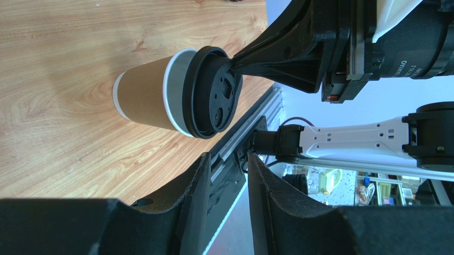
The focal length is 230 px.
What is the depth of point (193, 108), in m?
0.196
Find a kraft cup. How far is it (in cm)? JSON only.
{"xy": [147, 93], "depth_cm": 21.4}
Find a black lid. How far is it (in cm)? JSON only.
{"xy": [211, 88], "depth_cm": 19.2}
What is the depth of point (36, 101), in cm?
19.2
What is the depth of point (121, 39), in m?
0.260
